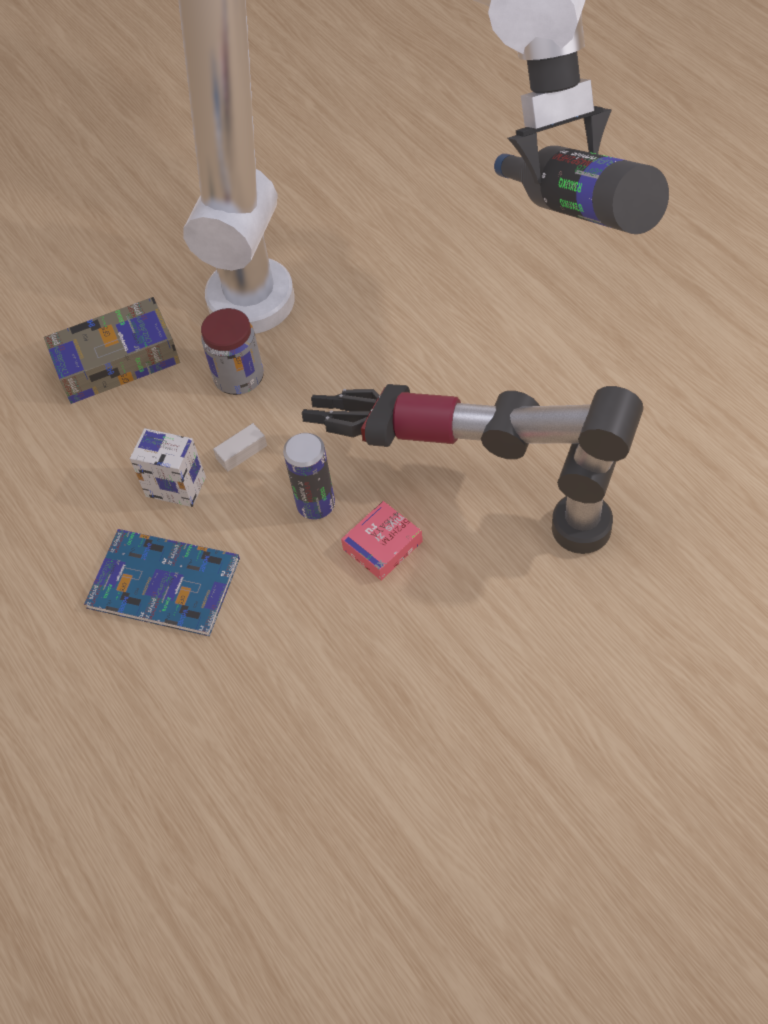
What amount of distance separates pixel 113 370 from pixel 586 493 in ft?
2.362

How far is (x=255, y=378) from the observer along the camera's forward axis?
180.1cm

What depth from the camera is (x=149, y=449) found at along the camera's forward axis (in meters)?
1.661

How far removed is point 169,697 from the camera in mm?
1570

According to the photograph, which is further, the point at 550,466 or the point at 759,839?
the point at 550,466

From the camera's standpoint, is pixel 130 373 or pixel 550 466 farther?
pixel 130 373

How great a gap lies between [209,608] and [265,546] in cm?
11.8

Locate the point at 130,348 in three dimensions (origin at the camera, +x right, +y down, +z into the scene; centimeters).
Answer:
(-36.3, -23.4, 180.5)

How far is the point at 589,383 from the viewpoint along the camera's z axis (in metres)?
1.782

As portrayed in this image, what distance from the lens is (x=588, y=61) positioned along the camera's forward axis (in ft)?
7.046

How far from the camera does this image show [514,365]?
1.809 meters

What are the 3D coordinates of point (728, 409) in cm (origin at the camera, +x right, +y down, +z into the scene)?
(47.6, -14.2, 174.1)

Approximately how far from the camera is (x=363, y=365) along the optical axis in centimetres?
183.0

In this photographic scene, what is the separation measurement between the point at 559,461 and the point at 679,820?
20.19 inches

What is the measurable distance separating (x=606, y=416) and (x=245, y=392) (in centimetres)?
60.1

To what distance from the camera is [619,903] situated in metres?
1.396

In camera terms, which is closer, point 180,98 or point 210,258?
point 210,258
